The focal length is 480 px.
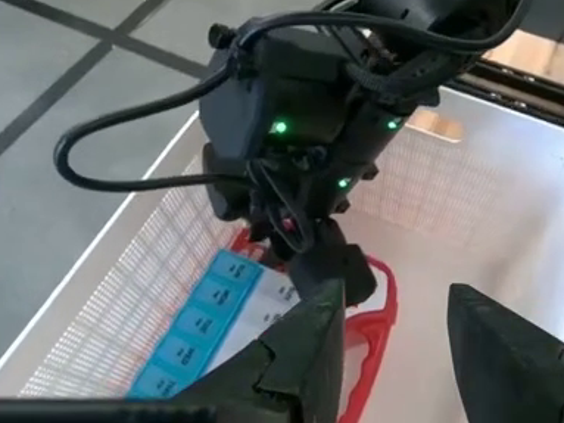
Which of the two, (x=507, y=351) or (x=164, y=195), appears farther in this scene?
(x=164, y=195)

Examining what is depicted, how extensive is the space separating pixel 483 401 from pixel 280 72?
196mm

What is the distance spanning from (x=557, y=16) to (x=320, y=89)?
198.7 centimetres

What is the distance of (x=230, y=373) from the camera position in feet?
0.222

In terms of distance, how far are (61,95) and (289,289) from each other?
1.756 meters

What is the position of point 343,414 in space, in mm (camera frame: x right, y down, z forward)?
(53, 174, 400)

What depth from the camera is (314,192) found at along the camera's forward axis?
32.0cm

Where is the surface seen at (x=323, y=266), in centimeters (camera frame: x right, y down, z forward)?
(2.9, 3.8, 32.8)

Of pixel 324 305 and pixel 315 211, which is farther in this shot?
pixel 315 211

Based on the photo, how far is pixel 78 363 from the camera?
33.5 centimetres

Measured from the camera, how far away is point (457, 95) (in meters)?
0.354

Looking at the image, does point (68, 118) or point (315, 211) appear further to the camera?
point (68, 118)

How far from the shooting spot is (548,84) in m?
0.642

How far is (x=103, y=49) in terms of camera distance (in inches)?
78.34

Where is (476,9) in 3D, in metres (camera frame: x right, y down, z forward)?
(0.102, -0.106, 0.239)

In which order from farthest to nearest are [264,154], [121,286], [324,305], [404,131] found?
[404,131] → [121,286] → [264,154] → [324,305]

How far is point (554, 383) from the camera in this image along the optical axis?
57 millimetres

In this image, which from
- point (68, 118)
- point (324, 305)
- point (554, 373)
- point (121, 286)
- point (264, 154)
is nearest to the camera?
point (554, 373)

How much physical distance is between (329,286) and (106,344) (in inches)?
11.62

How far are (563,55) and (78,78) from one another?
67.94 inches

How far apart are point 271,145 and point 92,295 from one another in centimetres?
16.7

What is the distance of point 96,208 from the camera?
5.295ft

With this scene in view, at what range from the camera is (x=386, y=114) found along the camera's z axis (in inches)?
10.90
